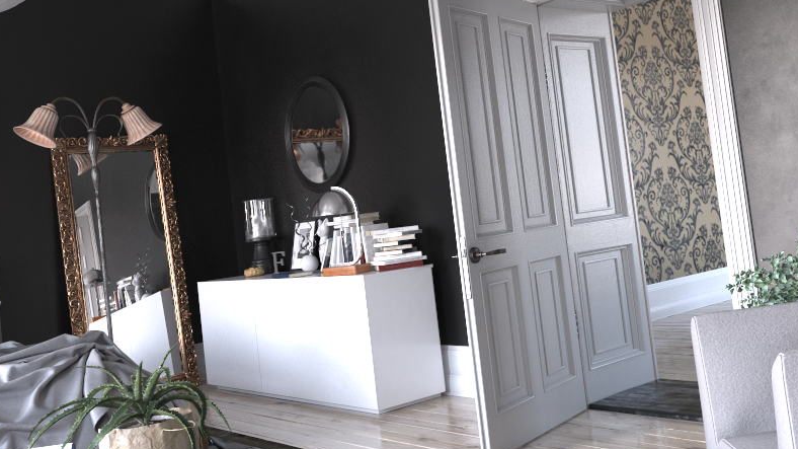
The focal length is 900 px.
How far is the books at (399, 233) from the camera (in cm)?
605.1
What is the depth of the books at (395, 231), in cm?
603.2
